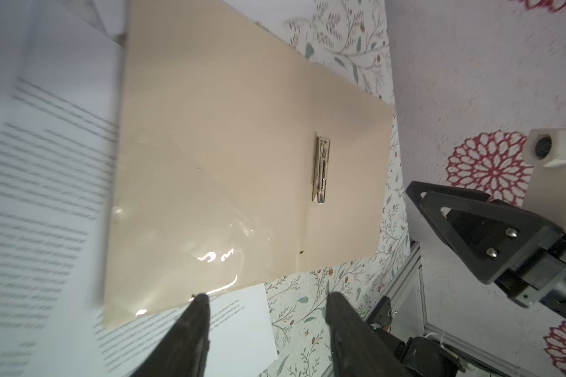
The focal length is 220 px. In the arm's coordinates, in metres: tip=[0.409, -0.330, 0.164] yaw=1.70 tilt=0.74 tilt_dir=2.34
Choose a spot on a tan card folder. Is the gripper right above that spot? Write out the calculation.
Tan card folder: pixel (229, 105)
Going straight down, the gripper lands at: (173, 224)
Offset right in the picture ≈ 0.065 m
Offset up in the picture ≈ 0.124 m
Picture right, in the arm's axes = (cos(yaw), sin(yaw)) = (cos(1.70), sin(1.70)) = (-0.129, 0.992)
Picture up, in the arm's axes = (-sin(yaw), cos(yaw)) = (-0.992, -0.129)
Move = offset right × picture right + offset up × picture up = 0.065 × (-0.129, 0.992) + 0.124 × (-0.992, -0.129) = (-0.131, 0.048) m
New position = tip + move = (0.409, -0.330) + (-0.131, 0.048) = (0.278, -0.282) m
Length of the move = √((-0.131)² + 0.048²) = 0.140 m
Lined up (within 0.02 m)? 0.140 ≥ 0.02, so no
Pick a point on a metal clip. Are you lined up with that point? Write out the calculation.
Metal clip: pixel (322, 149)
Going straight down, the gripper lands at: (173, 224)
Offset right in the picture ≈ 0.230 m
Offset up in the picture ≈ 0.082 m
Picture right, in the arm's axes = (cos(yaw), sin(yaw)) = (cos(1.70), sin(1.70)) = (-0.129, 0.992)
Picture up, in the arm's axes = (-sin(yaw), cos(yaw)) = (-0.992, -0.129)
Move = offset right × picture right + offset up × picture up = 0.230 × (-0.129, 0.992) + 0.082 × (-0.992, -0.129) = (-0.111, 0.218) m
New position = tip + move = (0.409, -0.330) + (-0.111, 0.218) = (0.298, -0.112) m
Length of the move = √((-0.111)² + 0.218²) = 0.245 m
Lined up (within 0.02 m)? 0.245 ≥ 0.02, so no
